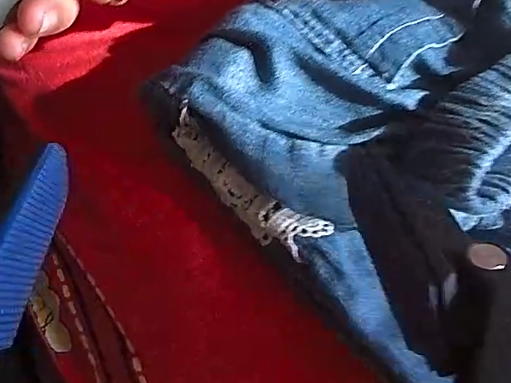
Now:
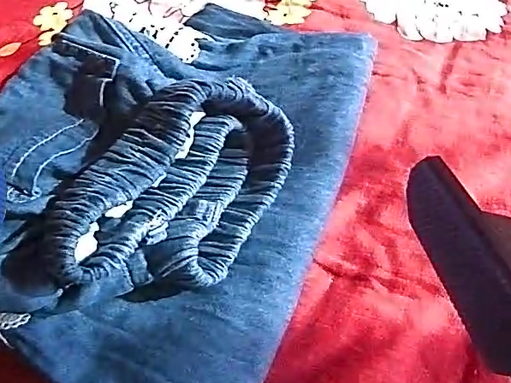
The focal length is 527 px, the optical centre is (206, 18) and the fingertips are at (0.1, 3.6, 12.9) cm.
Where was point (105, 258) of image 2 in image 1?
[498, 191]
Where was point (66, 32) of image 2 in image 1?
out of view
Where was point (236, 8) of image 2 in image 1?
out of view
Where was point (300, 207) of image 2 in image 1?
out of view
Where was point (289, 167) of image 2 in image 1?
out of view
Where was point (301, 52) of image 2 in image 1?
out of view
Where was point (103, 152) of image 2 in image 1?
[491, 64]
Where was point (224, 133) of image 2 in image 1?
out of view
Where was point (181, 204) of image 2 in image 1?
out of view
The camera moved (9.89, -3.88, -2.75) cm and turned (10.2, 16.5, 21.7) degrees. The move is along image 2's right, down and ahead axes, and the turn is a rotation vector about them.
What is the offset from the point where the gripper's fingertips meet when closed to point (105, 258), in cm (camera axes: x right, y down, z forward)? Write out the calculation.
Same point in image 1: (498, 191)
Lens distortion: too large to triangulate
Depth ~ 17.1 cm
Right of the camera ~ -3.6 cm
Down from the camera ~ 8.5 cm
Offset = (right, down, depth) - fingertips = (-3.6, 8.5, 17.1) - (0.1, 3.6, 12.9) = (-3.7, 4.9, 4.2) cm
If I closed now, would that point be between the fingertips? no
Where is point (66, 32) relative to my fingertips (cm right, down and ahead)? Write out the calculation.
Same point in image 1: out of view, so can't triangulate
Depth ~ 30.5 cm
Right of the camera ~ -8.3 cm
Down from the camera ~ 0.8 cm
Offset = (right, down, depth) - fingertips = (-8.3, 0.8, 30.5) - (0.1, 3.6, 12.9) = (-8.4, -2.8, 17.6) cm
If I closed now, would that point be between the fingertips? no
